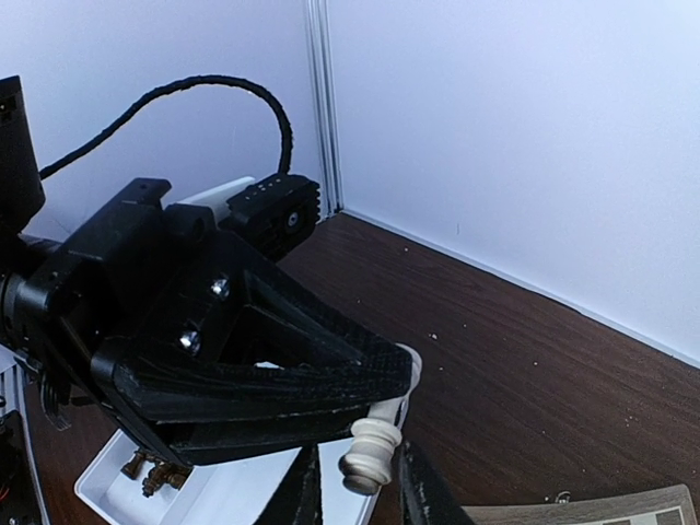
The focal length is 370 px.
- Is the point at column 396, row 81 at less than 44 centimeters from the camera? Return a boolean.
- false
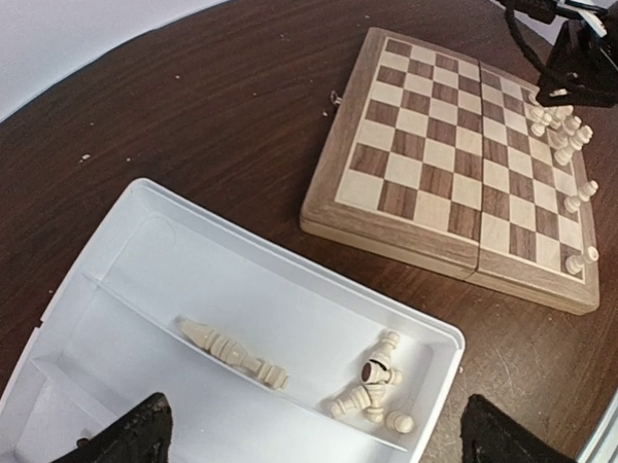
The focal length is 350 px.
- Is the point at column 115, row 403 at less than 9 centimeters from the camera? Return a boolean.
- false
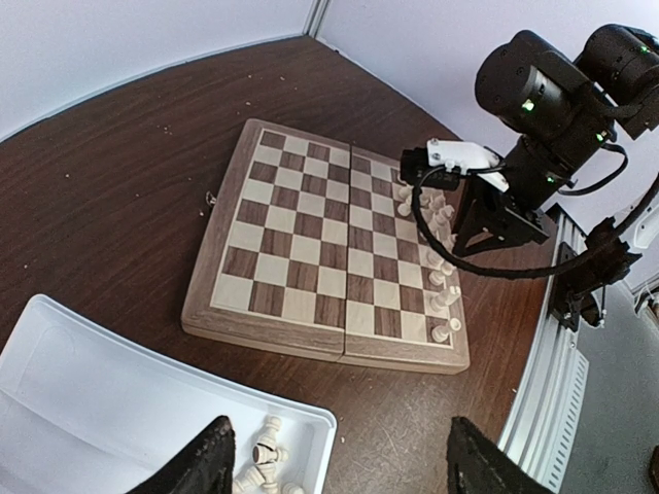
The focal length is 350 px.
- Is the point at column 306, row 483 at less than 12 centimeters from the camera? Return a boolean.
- false
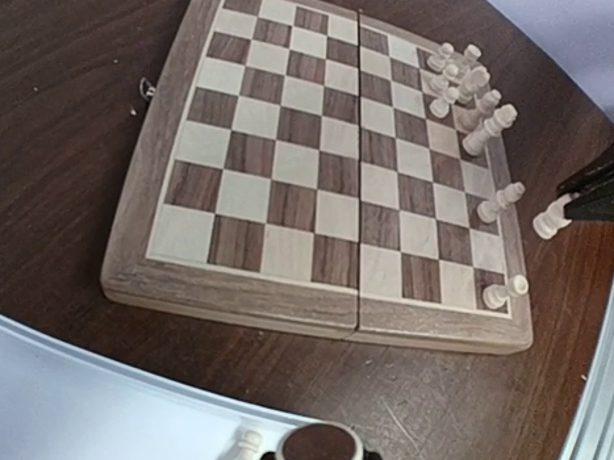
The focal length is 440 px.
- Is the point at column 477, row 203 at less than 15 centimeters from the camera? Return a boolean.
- false
